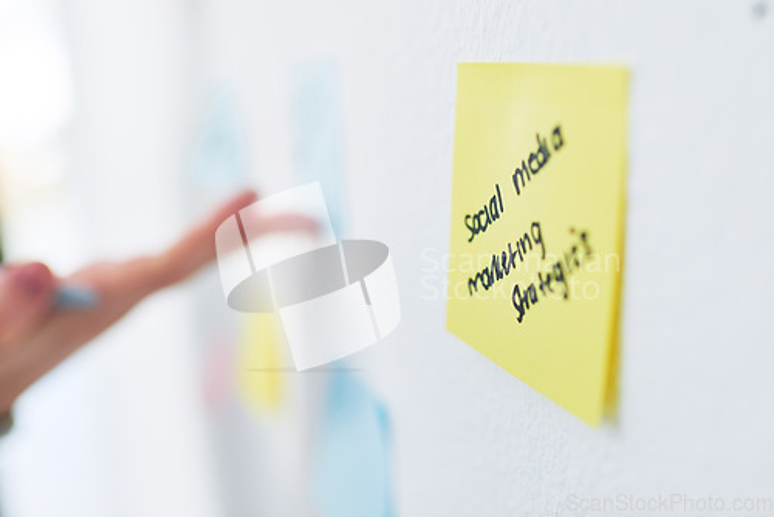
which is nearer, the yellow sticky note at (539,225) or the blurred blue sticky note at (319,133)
yellow sticky note
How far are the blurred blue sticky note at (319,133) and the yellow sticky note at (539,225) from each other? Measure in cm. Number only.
16
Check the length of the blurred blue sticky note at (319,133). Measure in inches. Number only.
3
